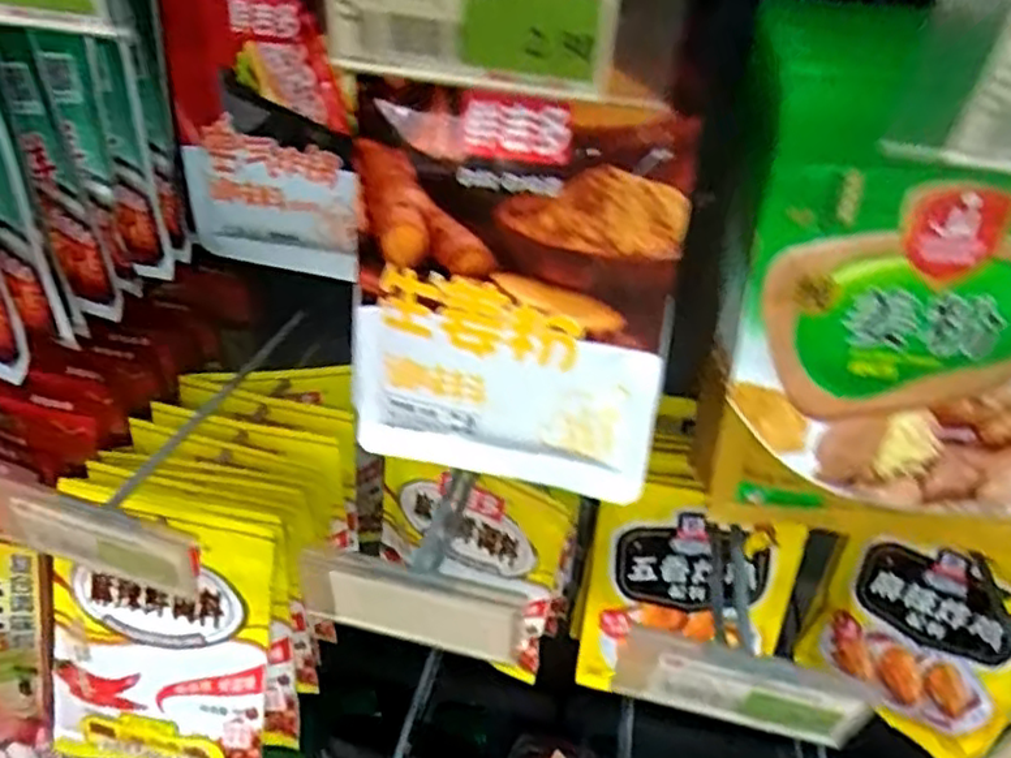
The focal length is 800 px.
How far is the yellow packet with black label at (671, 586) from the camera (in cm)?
48.5
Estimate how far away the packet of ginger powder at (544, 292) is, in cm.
31.4
